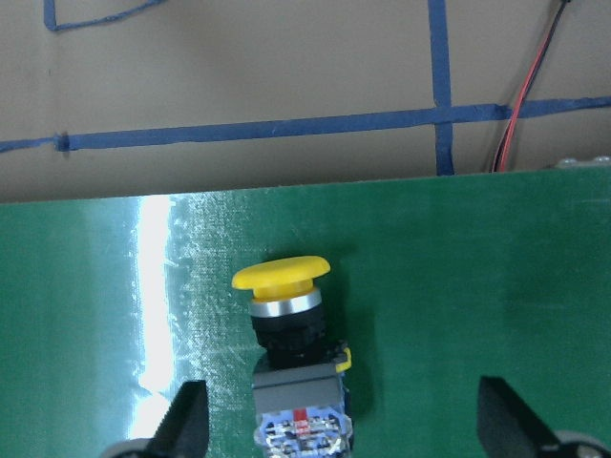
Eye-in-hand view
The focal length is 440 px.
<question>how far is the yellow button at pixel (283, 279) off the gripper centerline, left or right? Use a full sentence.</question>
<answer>Compared with the fingertips, the yellow button at pixel (283, 279) sits off to the side by 2.2cm left.</answer>
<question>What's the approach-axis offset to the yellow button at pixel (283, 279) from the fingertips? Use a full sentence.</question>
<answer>In the pointing direction, the distance still to close between the jaws and the yellow button at pixel (283, 279) is 2.0cm.</answer>
